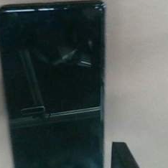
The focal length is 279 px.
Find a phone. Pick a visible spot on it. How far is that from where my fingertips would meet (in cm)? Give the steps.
Where the fingertips would meet: at (33, 148), depth ≈ 16.4 cm
Phone: at (50, 92), depth ≈ 18.5 cm
Forward = object depth − fingertip depth = 18.5 − 16.4 = 2.1 cm
Right of the fingertips ≈ 1.0 cm
Down from the fingertips ≈ -3.0 cm
Total distance = √(forward² + right² + down²) = √(2.1² + 1.0² + (-3.0)²) = 3.8 cm
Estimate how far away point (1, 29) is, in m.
0.169
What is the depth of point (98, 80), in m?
0.183
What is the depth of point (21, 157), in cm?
20.6
